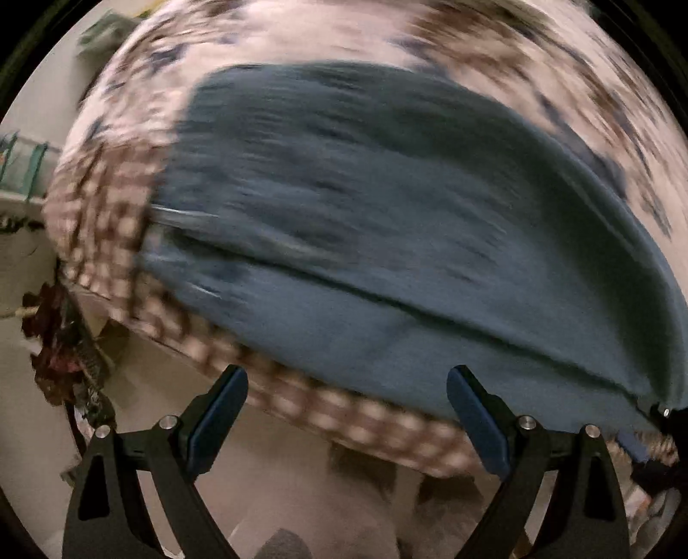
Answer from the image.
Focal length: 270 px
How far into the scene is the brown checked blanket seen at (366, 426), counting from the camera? 17.4 cm
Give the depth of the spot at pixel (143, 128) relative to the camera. 16.1 cm
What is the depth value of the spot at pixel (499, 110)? 13.5 cm
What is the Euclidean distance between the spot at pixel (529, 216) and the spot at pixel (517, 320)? 7.0 cm
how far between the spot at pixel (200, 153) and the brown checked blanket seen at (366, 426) 23.2 cm
